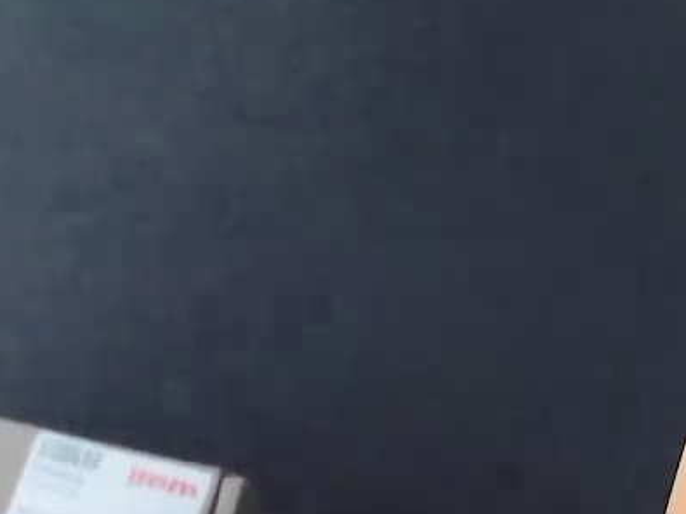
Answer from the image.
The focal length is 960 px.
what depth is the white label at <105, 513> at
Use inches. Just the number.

11.7

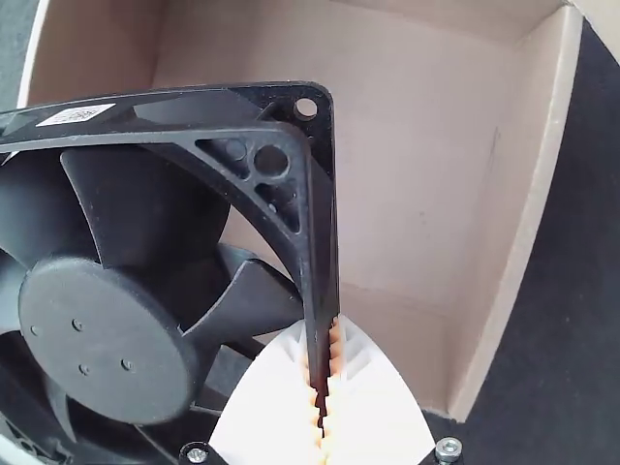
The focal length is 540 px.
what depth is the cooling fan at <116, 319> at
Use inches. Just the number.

4.6

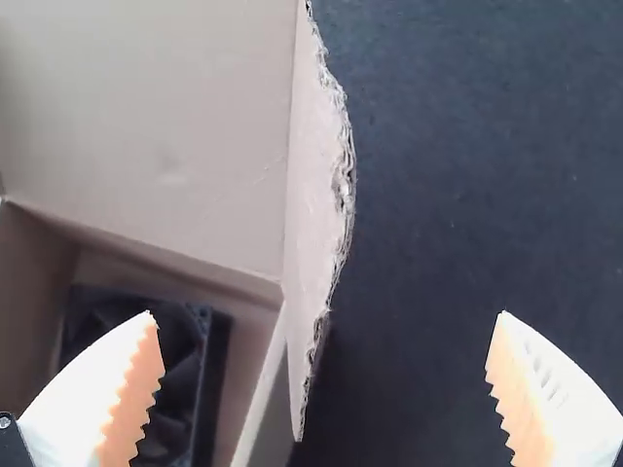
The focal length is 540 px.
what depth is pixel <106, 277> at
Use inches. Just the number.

12.1

